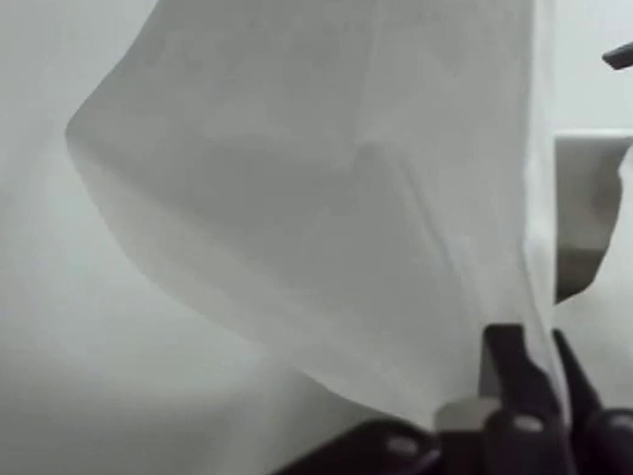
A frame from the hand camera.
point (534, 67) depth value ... 17.5 centimetres
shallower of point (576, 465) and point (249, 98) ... point (576, 465)
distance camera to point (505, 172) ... 17.3 centimetres
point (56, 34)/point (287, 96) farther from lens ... point (56, 34)
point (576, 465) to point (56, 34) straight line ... 28.3 centimetres
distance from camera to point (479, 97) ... 18.1 centimetres
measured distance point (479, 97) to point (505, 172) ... 1.8 centimetres
